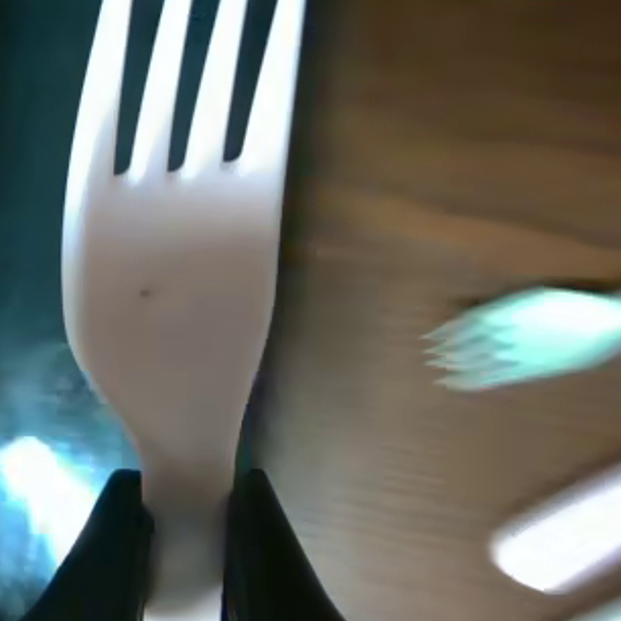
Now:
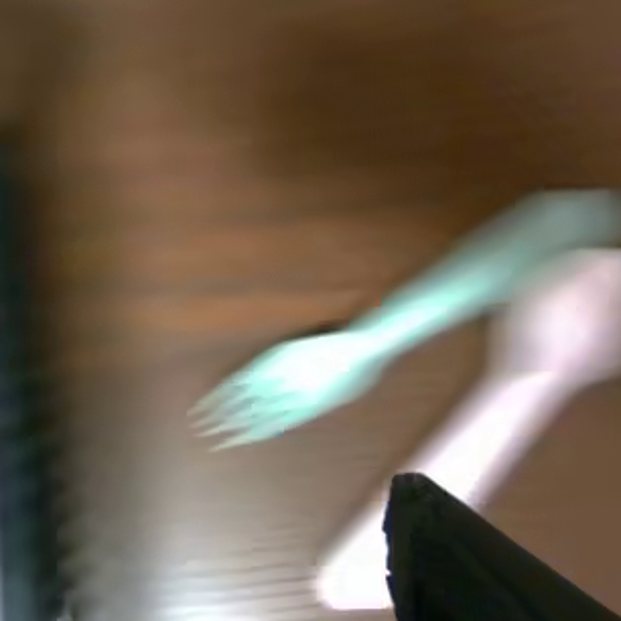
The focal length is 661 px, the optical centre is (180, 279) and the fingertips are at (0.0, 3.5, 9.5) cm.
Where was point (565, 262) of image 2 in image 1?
out of view
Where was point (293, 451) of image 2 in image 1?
[509, 407]
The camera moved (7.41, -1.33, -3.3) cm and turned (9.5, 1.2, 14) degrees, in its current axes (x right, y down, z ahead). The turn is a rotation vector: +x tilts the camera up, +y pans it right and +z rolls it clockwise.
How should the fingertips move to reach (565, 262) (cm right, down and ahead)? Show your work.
Match in image 1: out of view, so can't triangulate
Estimated depth: about 24.1 cm
Right of the camera: about 14.2 cm
Down from the camera: about -0.6 cm
From the fingertips = (right, down, depth) - fingertips = (14.2, -0.6, 24.1) - (0.0, 3.5, 9.5) = (14.2, -4.1, 14.6) cm
Would the fingertips close on that exact spot? no
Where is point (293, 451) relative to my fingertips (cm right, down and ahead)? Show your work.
Match in image 1: (509, 407)
Lens distortion: small
Without the rotation = (509, 407) rotated by (-9.5, -1.2, -14) degrees = (539, 436)
Parallax in x = 539 - 293 = 246 px
Pixels from centre = 539 - 180 = 359 px
Depth = (focal length * move right - pixels from centre * move ahead) / parallax = (661 * 7.41 - 359 * (-3.3)) / 246 = (4898.01 - (-1184.7)) / 246 = 6082.71 / 246 = 24.7 cm
Right of the camera = (x - centre x) * depth / focal length = (293 - 180) * 24.7 / 661 = 4.2 cm
Down from the camera = (y - centre y) * depth / focal length = (451 - 279) * 24.7 / 661 = 6.4 cm
From the fingertips = (right, down, depth) - fingertips = (4.2, 6.4, 24.7) - (0.0, 3.5, 9.5) = (4.2, 2.9, 15.2) cm
Would the fingertips close on that exact spot? no
